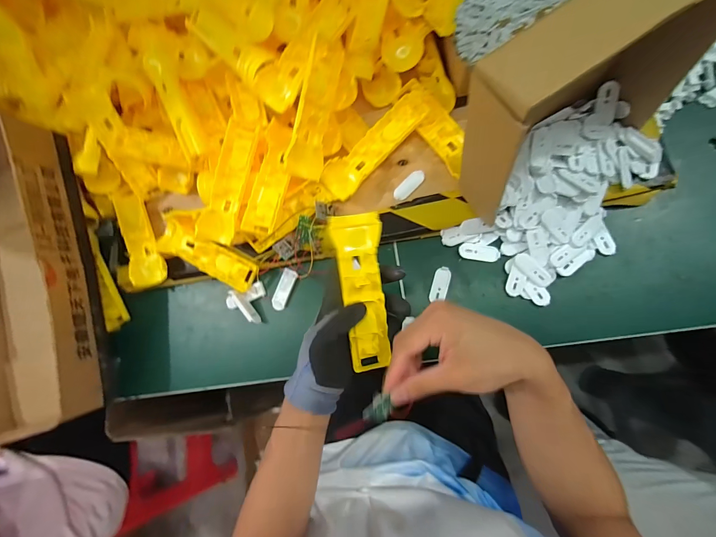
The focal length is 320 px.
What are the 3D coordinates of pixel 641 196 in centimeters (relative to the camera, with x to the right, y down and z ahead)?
(33.6, -8.5, 37.8)

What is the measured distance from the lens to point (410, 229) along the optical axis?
0.422 m

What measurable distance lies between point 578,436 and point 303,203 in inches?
15.56

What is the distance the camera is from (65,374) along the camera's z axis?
391 mm

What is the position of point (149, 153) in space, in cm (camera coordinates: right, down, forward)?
(-30.0, -16.5, 45.8)

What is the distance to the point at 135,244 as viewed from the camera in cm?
46.8

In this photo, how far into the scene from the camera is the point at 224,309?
0.462m

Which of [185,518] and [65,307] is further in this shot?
[185,518]

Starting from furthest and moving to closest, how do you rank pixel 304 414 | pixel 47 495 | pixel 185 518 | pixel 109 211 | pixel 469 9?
pixel 185 518, pixel 47 495, pixel 109 211, pixel 469 9, pixel 304 414

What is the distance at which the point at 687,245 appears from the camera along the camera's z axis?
0.369 m

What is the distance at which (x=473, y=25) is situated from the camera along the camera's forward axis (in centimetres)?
43.5

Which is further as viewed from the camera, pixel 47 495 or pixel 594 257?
pixel 47 495

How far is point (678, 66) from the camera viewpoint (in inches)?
11.76

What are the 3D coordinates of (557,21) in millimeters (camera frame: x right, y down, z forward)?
(153, -189, 244)

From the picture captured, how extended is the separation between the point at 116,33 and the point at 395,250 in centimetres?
54.0

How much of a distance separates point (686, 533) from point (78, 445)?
108.1 cm

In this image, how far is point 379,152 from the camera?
42.5cm

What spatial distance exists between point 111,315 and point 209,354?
0.547 ft

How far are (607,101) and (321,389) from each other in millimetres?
451

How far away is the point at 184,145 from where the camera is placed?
1.462ft

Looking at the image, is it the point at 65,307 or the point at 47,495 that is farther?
the point at 47,495

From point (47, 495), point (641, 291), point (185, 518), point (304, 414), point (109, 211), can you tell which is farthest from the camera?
point (185, 518)

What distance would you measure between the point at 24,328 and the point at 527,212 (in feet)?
2.561
